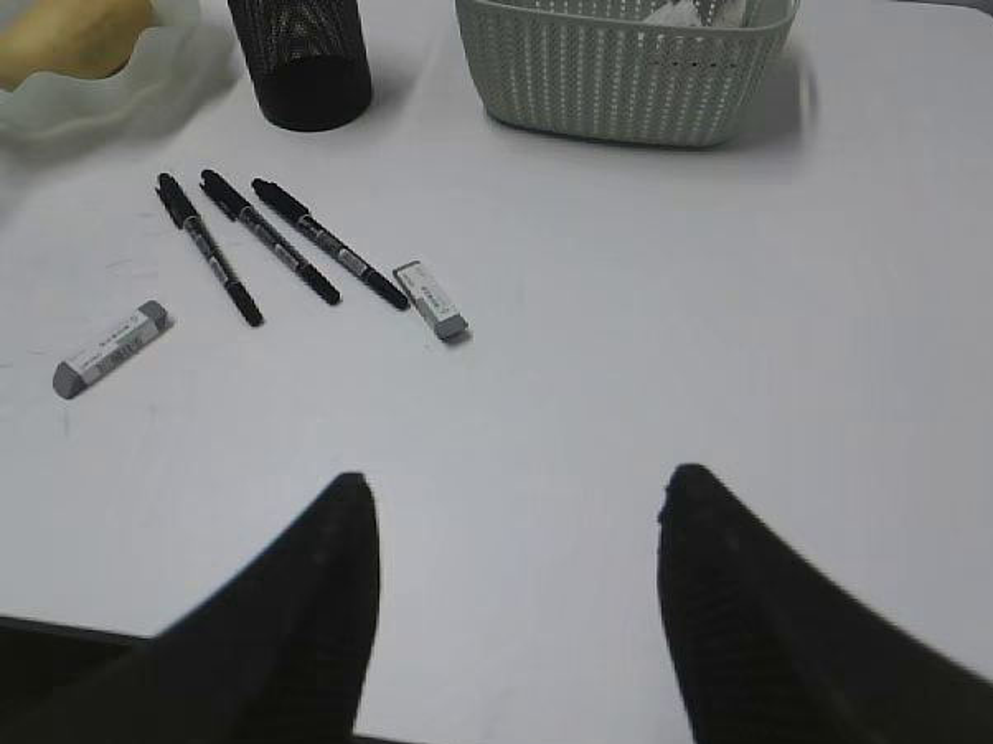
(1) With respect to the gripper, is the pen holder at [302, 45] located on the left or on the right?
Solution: left
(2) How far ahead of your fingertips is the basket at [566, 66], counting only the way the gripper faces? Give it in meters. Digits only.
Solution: 0.389
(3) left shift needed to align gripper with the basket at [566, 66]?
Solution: no
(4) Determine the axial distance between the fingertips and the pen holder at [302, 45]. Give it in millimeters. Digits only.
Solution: 409
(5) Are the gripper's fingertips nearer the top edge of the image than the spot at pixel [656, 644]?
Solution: yes
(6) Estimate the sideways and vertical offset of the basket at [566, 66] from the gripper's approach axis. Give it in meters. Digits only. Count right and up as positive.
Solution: (0.032, 0.037)
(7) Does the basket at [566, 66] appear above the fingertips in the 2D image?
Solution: yes
